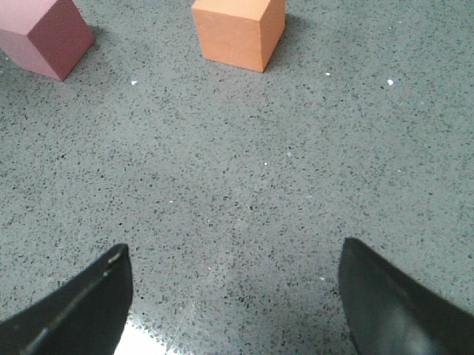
(1) If this camera image were flipped horizontally once, which side of the orange cube seen at <239, 31> would the pinkish-red cube seen at <47, 36> be on: right or left?
(A) right
(B) left
Solution: (A)
(2) If you cropped inward from the left edge of this photo, which would be cut off first, the pinkish-red cube seen at <47, 36> or the orange cube seen at <239, 31>?
(A) the pinkish-red cube
(B) the orange cube
Solution: (A)
